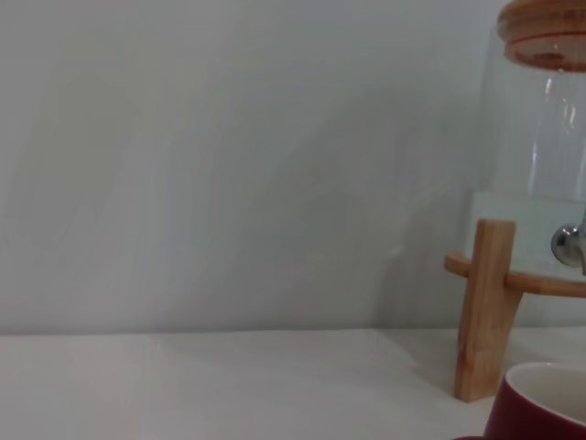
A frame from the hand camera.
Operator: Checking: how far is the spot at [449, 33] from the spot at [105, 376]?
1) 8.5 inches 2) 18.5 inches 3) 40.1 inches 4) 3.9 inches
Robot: 2
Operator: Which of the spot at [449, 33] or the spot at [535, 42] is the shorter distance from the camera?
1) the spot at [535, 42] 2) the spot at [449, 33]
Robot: 1
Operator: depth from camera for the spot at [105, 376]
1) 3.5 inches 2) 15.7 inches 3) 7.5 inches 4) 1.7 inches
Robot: 2
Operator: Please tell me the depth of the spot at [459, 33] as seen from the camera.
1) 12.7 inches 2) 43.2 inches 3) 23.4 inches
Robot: 3
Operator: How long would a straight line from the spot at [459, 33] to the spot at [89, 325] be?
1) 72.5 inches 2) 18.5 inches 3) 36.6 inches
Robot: 2
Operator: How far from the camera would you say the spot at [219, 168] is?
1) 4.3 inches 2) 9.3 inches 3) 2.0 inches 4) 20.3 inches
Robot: 4
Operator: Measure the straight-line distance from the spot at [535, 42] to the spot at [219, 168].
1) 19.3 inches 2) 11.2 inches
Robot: 2
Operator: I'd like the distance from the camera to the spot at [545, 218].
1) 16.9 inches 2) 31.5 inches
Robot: 1
